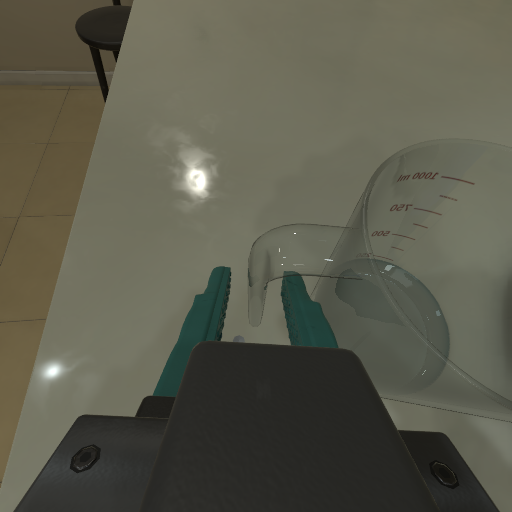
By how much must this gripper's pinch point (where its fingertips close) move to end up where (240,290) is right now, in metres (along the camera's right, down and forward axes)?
(-0.014, 0.015, 0.069)

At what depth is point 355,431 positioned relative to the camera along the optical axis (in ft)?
0.11

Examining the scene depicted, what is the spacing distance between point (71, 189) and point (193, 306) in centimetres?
189.0

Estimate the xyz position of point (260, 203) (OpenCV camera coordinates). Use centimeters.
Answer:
(0.5, -5.7, 28.4)

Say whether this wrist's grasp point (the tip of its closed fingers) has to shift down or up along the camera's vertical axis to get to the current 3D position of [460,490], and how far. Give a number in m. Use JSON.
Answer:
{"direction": "down", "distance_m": 0.027}

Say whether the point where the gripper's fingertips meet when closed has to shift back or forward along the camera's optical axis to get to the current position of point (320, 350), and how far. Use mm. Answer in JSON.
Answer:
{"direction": "back", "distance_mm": 120}

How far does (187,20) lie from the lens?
1.511ft

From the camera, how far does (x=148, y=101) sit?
13.86 inches

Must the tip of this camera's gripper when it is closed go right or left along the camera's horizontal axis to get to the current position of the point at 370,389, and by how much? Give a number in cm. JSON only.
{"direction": "right", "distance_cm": 1.8}

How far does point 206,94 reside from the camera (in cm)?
36.7

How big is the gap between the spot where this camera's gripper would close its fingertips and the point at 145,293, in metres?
0.12

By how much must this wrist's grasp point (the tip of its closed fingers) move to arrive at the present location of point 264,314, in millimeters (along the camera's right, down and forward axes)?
(7, 35, 60)

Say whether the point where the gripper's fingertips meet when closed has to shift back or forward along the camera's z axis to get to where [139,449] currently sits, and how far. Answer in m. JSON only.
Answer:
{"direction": "back", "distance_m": 0.118}

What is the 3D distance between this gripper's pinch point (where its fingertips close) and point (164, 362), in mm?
106

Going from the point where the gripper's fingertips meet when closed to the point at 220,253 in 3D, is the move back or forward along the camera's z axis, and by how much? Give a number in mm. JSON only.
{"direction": "forward", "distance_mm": 85}

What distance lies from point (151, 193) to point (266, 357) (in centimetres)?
27.5

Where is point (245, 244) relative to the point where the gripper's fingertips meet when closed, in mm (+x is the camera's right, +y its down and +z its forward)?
(-11, -27, 92)

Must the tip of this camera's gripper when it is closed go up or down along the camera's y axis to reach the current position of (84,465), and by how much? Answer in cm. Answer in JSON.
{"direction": "down", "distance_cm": 2.1}

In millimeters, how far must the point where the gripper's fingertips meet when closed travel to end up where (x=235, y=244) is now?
97

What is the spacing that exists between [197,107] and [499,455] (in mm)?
458
